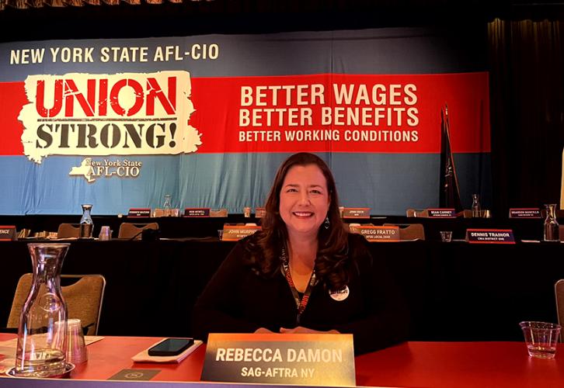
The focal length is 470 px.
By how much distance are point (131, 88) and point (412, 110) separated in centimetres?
403

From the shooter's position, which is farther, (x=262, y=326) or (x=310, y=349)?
(x=262, y=326)

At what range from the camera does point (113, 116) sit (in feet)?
22.3

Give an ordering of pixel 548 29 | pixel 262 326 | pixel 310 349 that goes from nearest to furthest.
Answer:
pixel 310 349 < pixel 262 326 < pixel 548 29

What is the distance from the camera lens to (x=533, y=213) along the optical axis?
4152mm

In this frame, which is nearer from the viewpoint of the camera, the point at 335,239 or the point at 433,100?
the point at 335,239

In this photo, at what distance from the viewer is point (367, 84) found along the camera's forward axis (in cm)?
651

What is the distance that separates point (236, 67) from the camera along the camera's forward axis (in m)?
6.71

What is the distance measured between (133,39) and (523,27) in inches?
216

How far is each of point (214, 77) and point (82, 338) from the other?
609 cm

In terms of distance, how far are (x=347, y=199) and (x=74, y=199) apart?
12.8ft

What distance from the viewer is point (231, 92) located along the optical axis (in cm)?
668

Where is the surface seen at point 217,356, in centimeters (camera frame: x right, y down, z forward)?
(-10, 27, 76)

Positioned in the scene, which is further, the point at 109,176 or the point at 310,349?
the point at 109,176

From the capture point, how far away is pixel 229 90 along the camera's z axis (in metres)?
6.68

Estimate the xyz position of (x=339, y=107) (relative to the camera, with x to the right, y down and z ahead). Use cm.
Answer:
(81, -121, 650)

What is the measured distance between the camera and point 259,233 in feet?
5.18

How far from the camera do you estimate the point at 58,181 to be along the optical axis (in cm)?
679

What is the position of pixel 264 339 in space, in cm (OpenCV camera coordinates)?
(-3, 24, 77)

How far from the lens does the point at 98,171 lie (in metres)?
6.78

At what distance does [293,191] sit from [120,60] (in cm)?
625

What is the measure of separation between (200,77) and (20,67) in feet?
9.09

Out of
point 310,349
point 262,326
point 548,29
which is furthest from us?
point 548,29
